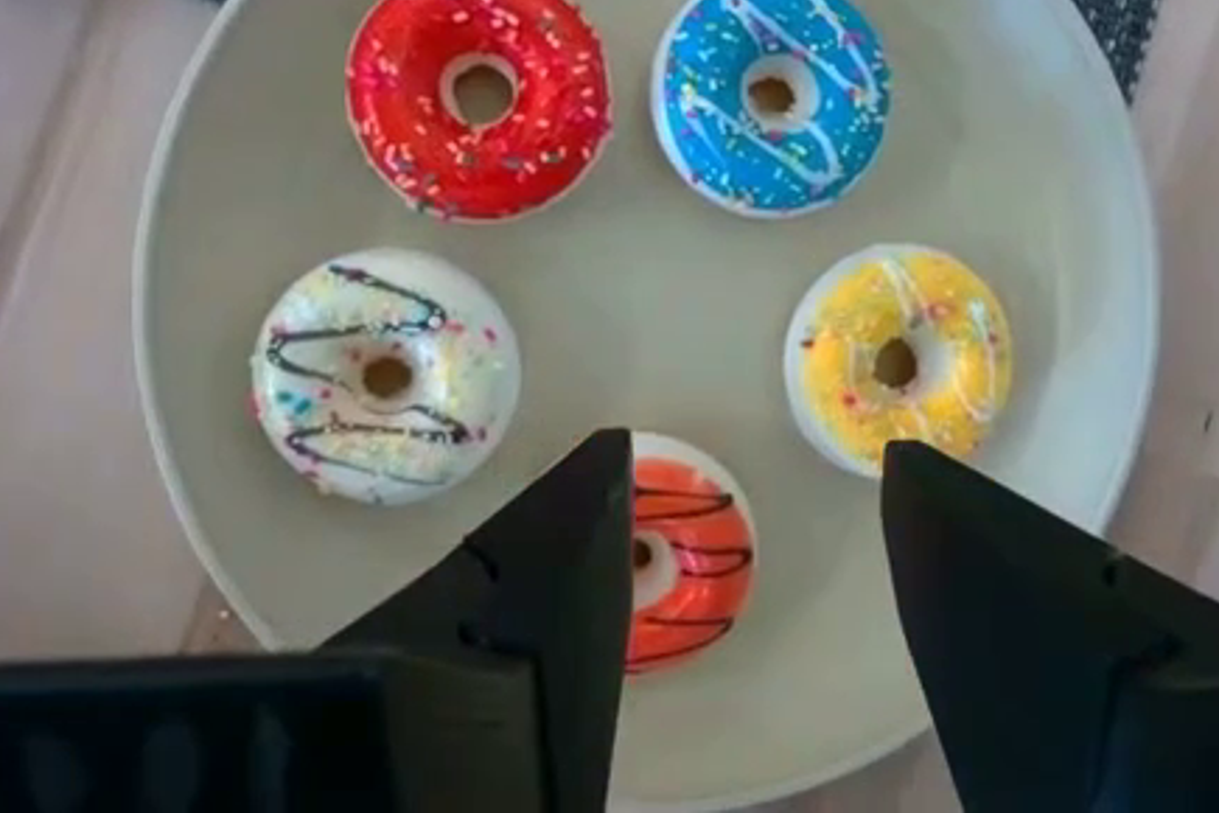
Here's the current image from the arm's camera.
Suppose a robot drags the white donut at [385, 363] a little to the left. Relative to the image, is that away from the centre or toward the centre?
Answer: away from the centre
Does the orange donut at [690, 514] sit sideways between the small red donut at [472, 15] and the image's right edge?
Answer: yes
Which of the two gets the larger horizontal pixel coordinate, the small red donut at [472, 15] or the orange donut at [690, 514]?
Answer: the orange donut
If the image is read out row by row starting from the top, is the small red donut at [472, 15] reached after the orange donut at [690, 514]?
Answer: no
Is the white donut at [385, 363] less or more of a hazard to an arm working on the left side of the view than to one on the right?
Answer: more
